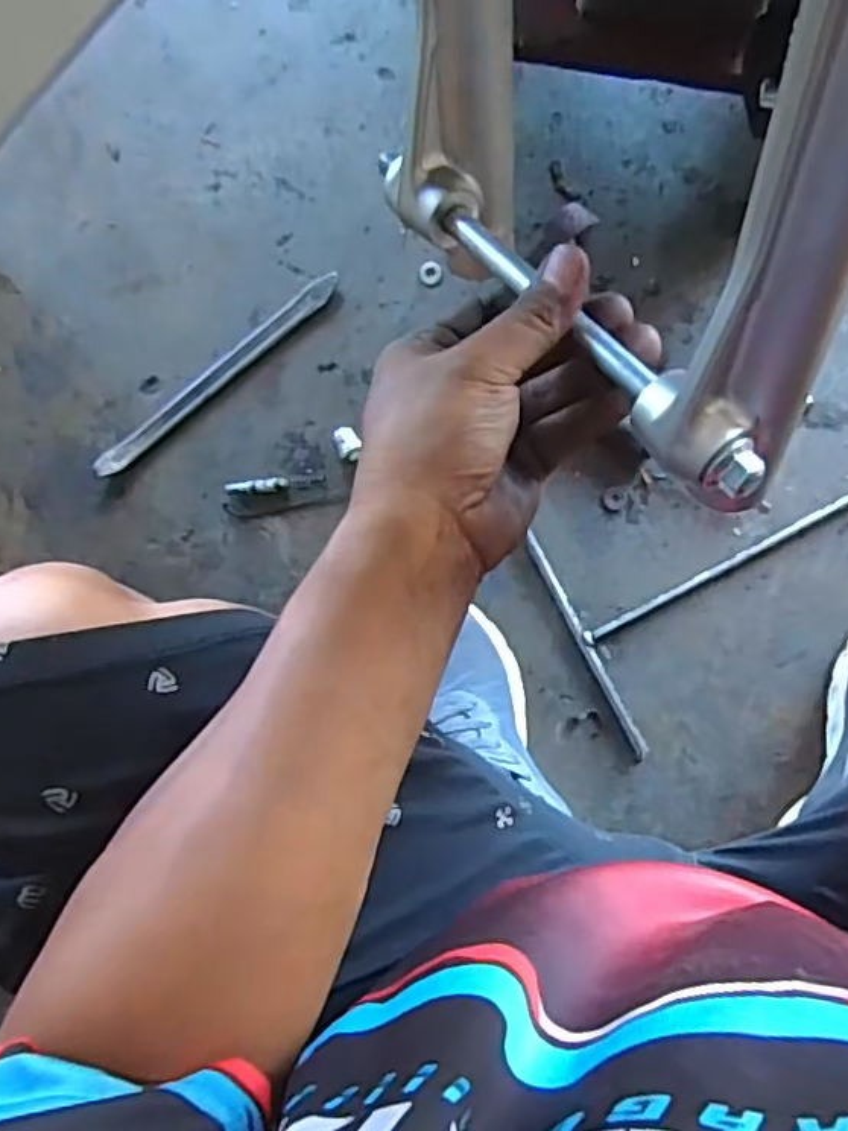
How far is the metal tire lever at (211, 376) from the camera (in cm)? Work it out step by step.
Endpoints: (96, 476), (339, 277)
True span ≈ 25.7 cm
Span in the image = √((339 - 96)² + (476 - 277)²) = 314 px
Focal length ≈ 860 px
Depth = focal length · true span / span in the image = 860 · 25.7 / 314 = 70.4 cm
